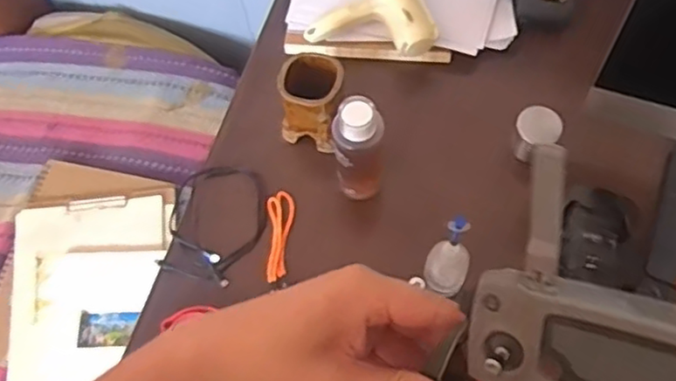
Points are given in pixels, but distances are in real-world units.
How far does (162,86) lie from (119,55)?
0.128 m

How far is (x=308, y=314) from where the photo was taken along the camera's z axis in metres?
0.350

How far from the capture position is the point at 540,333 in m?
0.316

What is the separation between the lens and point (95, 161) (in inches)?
54.68

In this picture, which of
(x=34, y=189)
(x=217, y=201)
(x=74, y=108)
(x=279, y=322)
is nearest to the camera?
(x=279, y=322)

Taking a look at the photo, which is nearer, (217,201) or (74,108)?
(217,201)

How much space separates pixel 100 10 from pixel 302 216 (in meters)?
0.956

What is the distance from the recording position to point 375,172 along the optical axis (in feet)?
3.092

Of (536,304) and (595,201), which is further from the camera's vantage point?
(595,201)

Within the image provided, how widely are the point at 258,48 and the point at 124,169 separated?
463mm

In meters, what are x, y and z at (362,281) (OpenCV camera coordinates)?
(0.013, 0.047, 0.349)

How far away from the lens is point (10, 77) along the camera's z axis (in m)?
1.520

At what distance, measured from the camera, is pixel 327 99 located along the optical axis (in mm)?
888

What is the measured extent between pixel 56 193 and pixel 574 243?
996mm

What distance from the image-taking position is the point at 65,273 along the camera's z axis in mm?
1266

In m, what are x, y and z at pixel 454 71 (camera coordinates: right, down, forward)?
(0.185, -0.188, 1.028)

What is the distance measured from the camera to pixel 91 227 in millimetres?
1301

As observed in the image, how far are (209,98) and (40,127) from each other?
0.370 metres

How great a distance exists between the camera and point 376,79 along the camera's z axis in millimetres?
1038

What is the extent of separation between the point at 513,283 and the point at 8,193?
130.5 cm

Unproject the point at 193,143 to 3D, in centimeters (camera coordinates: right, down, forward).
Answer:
(-30.9, -10.1, 142.0)

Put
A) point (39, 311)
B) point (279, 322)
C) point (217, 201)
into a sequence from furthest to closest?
point (39, 311) → point (217, 201) → point (279, 322)

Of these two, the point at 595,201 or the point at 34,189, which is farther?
the point at 34,189
